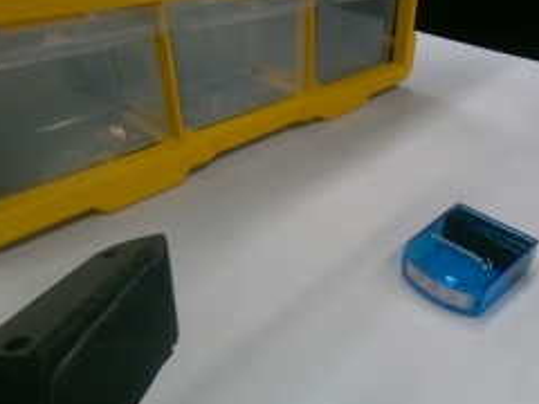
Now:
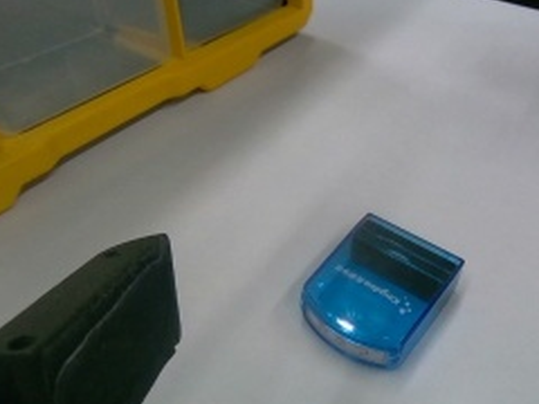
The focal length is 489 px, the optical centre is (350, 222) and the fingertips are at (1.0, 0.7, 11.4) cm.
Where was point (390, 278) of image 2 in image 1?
[476, 246]
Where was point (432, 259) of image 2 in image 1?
[511, 237]
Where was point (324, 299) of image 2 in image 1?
[421, 255]
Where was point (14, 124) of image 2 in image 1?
[192, 124]
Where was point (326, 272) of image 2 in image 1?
[424, 237]
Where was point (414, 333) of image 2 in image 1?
[493, 284]
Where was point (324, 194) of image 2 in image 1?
[419, 195]
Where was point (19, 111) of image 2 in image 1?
[194, 117]
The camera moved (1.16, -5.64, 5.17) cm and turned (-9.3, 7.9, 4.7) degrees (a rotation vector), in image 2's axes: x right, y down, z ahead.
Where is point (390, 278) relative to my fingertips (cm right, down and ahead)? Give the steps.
In image 1: (476, 246)
Lens distortion: small
Corrected for the turn = (476, 246) rotated by (9.3, -7.9, -4.7) degrees = (405, 159)
Shift in y = 159 - 278 = -119 px
Pixels from centre = 159 - 222 = -63 px
Depth = (focal length × move down - pixels from centre × move ahead) / shift = (489 × (-5.64) - (-63) × 5.17) / (-119) = (-2757.96 - (-325.71)) / (-119) = -2432.25 / (-119) = 20.4 cm
Right of the camera = (x - centre x) × depth / focal length = (390 - 350) × 20.4 / 489 = 1.7 cm
Down from the camera = (y - centre y) × depth / focal length = (278 - 222) × 20.4 / 489 = 2.3 cm
Offset = (right, down, depth) - fingertips = (1.7, 2.3, 20.4) - (1.0, 0.7, 11.4) = (0.7, 1.6, 9.0) cm
If I closed now, would that point be between the fingertips? no
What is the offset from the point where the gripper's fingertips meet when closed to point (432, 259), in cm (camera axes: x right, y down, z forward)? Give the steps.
In image 1: (511, 237)
Lens distortion: small
Corrected for the turn = (511, 237) rotated by (9.3, -7.9, -4.7) degrees = (438, 148)
Shift in y = 148 - 259 = -111 px
Pixels from centre = 148 - 222 = -74 px
Depth = (focal length × move down - pixels from centre × move ahead) / shift = (489 × (-5.64) - (-74) × 5.17) / (-111) = (-2757.96 - (-382.58)) / (-111) = -2375.38 / (-111) = 21.4 cm
Right of the camera = (x - centre x) × depth / focal length = (432 - 350) × 21.4 / 489 = 3.6 cm
Down from the camera = (y - centre y) × depth / focal length = (259 - 222) × 21.4 / 489 = 1.6 cm
Offset = (right, down, depth) - fingertips = (3.6, 1.6, 21.4) - (1.0, 0.7, 11.4) = (2.6, 0.9, 10.0) cm
If I closed now, would that point be between the fingertips? no
